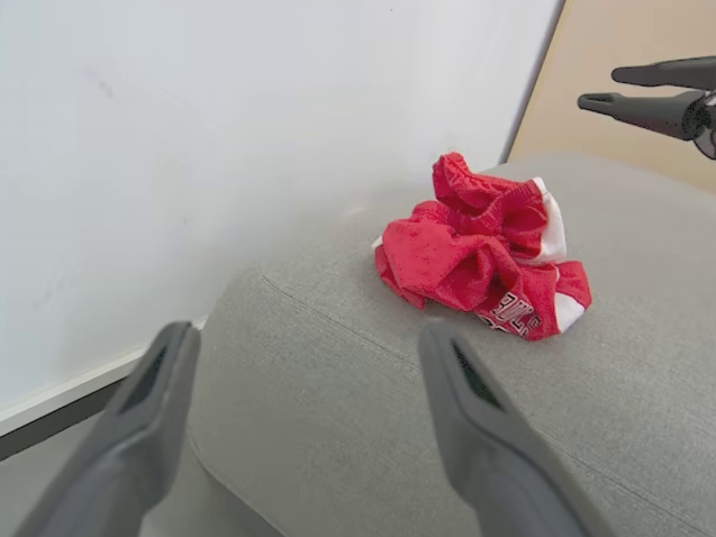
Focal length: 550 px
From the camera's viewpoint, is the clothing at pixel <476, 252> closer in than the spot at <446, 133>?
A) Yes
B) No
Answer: A
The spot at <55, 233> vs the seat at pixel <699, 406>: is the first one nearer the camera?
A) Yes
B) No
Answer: B
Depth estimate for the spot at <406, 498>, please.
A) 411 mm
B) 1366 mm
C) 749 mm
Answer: A
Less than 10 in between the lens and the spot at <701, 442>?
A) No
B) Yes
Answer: A
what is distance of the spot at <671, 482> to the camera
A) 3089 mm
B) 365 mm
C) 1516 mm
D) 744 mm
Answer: B
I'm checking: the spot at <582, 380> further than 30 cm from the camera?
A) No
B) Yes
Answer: B
